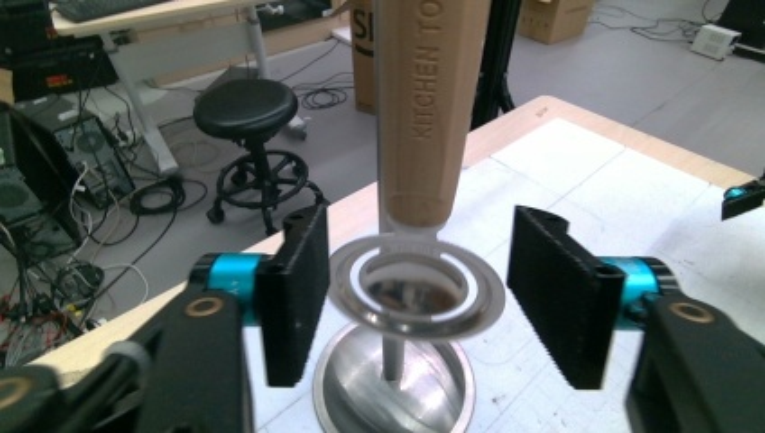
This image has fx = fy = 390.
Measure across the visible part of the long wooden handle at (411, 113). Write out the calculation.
Actual span ~ 3.9 cm
Edge pixels: (377, 113), (470, 113)
Span in the image = 470 - 377 = 93 px
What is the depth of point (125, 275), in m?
1.263
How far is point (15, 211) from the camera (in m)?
1.138
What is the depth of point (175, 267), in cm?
128.4
